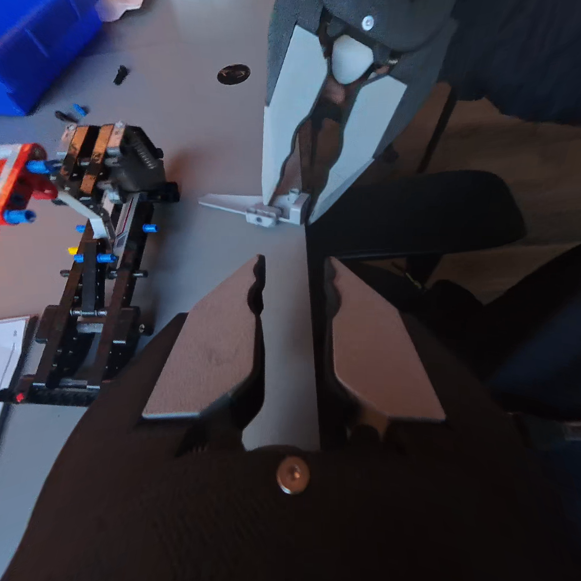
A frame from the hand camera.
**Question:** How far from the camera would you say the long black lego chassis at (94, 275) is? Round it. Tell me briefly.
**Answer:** The long black lego chassis at (94, 275) is at a depth of 16 centimeters.

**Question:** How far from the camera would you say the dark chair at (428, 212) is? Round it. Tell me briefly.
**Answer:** The dark chair at (428, 212) is at a depth of 28 centimeters.

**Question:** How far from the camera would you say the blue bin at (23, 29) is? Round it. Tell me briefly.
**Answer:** The blue bin at (23, 29) is at a depth of 26 centimeters.

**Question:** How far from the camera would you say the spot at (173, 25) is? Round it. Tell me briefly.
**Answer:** The spot at (173, 25) is at a depth of 34 centimeters.

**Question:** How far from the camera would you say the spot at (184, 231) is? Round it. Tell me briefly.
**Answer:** The spot at (184, 231) is at a depth of 21 centimeters.

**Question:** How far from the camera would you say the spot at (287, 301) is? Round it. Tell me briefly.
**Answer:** The spot at (287, 301) is at a depth of 18 centimeters.

